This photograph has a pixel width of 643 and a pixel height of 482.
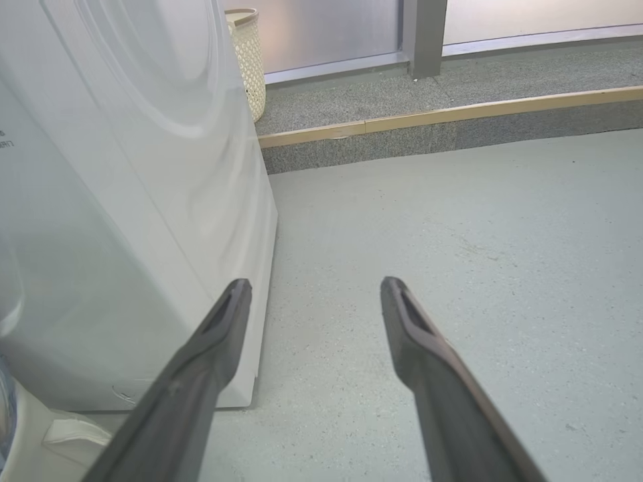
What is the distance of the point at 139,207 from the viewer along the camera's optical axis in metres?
0.249

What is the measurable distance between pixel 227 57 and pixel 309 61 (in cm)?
64.1

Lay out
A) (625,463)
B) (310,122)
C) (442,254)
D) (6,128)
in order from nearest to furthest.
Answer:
1. (6,128)
2. (625,463)
3. (442,254)
4. (310,122)

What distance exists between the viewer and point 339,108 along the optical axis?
0.929 meters

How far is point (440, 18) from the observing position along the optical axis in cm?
90.4

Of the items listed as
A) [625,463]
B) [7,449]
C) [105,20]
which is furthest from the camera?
[625,463]

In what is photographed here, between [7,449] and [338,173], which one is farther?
[338,173]

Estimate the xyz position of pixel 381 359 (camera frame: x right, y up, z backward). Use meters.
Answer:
(0.093, -0.184, -0.515)

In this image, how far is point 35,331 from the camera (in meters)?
0.305

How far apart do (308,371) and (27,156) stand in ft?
1.458

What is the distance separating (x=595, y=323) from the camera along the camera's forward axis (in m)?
0.514

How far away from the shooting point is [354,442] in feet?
1.431

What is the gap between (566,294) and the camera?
55.9 cm

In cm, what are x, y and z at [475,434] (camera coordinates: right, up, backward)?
(2.9, -3.7, -6.3)

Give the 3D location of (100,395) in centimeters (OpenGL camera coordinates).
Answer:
(-28.8, -20.2, -41.8)

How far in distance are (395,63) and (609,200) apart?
687 mm

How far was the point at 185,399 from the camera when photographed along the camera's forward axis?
2.64 inches

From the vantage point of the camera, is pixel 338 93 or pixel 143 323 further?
pixel 338 93

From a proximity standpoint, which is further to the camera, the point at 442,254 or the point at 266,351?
the point at 442,254

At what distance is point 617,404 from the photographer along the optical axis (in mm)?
428

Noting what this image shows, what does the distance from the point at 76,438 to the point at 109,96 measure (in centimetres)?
31.4

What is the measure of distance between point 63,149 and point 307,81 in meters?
0.961

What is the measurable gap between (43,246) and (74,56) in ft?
0.433
